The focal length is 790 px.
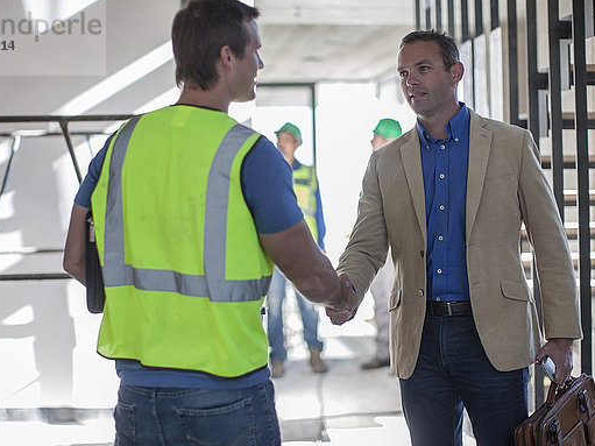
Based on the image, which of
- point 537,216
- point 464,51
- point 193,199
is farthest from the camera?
point 464,51

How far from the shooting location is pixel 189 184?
4.23 ft

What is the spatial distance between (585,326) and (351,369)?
2703 mm

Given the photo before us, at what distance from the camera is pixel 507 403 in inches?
77.0

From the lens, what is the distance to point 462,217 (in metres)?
2.01

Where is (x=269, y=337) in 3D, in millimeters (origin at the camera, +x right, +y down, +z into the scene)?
(-187, 763, 5291)

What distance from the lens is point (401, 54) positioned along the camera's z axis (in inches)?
84.2

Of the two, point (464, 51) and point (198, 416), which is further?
point (464, 51)

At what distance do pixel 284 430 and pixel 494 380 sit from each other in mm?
2143

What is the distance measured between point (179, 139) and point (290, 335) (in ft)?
18.3

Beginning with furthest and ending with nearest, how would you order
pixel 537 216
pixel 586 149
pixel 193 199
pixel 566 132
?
pixel 566 132
pixel 586 149
pixel 537 216
pixel 193 199

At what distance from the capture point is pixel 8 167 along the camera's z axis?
11.7 ft

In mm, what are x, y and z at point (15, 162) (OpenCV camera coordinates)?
(-1391, -299, 3877)

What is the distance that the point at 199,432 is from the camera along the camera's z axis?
1.30 metres

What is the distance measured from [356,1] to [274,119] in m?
2.29

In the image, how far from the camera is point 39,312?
3.90 meters

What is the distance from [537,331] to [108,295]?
1.19 m

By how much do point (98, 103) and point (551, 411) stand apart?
274cm

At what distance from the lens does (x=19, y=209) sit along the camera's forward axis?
390cm

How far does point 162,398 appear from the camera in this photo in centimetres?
131

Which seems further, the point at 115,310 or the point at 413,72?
the point at 413,72

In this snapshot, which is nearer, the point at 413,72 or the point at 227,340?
the point at 227,340

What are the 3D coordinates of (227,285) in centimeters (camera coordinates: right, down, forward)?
(-11, 10, 130)
